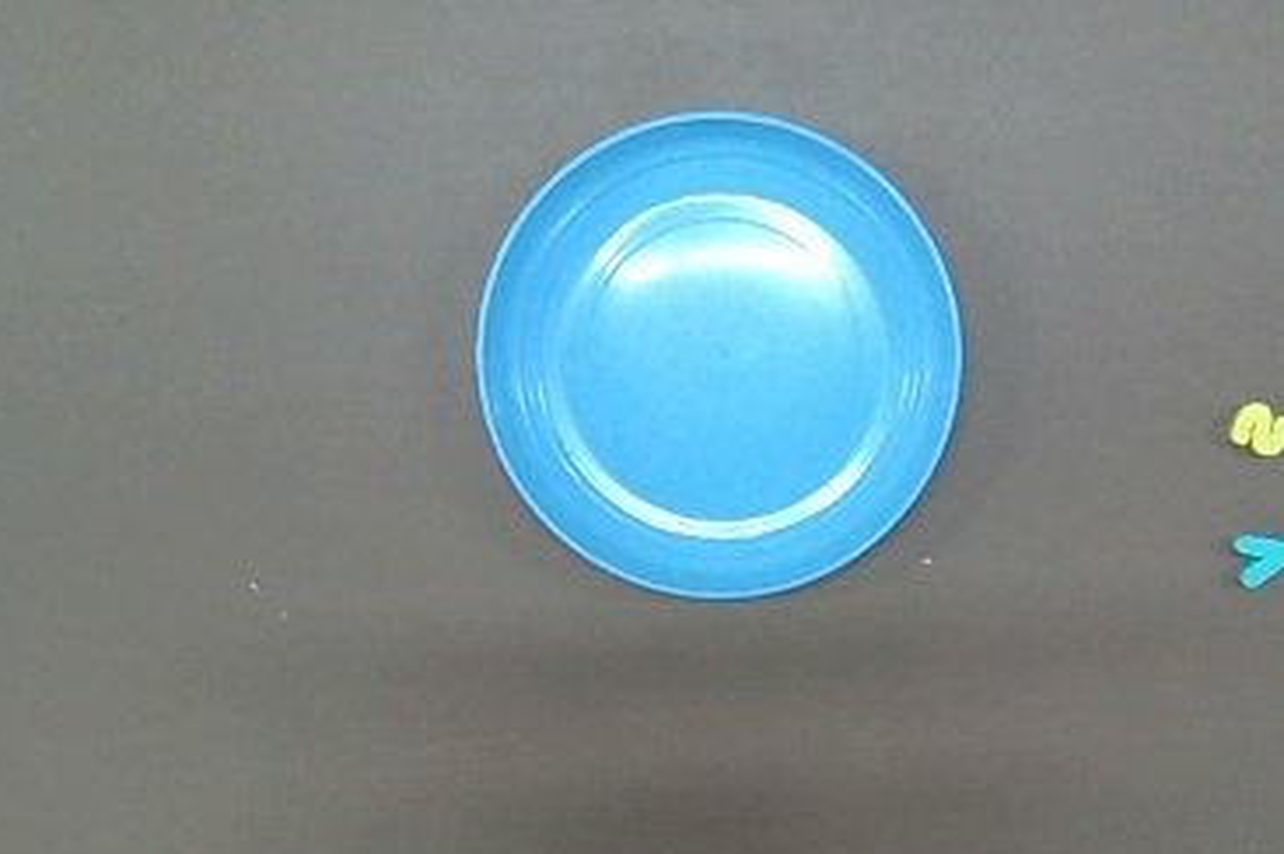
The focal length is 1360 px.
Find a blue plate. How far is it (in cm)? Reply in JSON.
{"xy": [718, 348], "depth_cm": 56.5}
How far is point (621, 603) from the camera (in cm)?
59.0
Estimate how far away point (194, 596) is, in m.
0.59
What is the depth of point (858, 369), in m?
0.57
